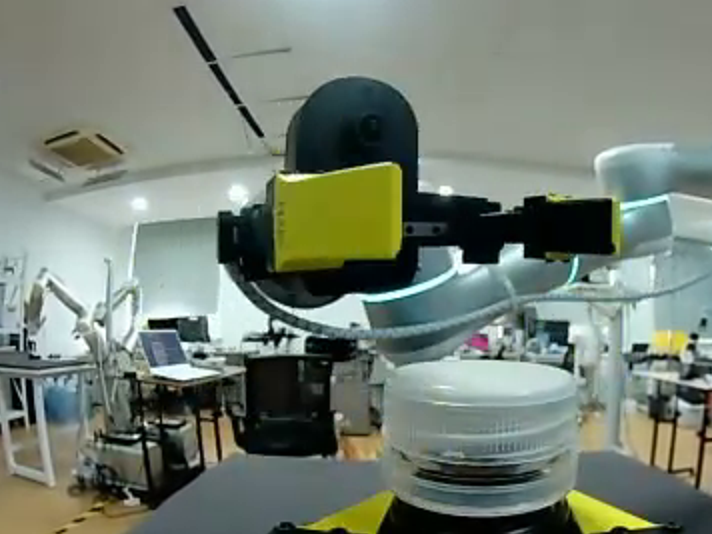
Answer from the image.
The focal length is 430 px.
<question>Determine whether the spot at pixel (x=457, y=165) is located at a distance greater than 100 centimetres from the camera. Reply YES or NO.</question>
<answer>YES</answer>
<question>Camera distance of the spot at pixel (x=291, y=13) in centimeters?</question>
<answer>about 183 centimetres</answer>
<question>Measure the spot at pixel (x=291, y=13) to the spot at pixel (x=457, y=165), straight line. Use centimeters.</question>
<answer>about 204 centimetres</answer>
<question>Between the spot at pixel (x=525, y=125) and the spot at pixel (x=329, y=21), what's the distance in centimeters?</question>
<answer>about 159 centimetres</answer>
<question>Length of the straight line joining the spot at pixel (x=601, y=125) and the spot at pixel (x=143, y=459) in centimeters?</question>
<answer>about 356 centimetres</answer>
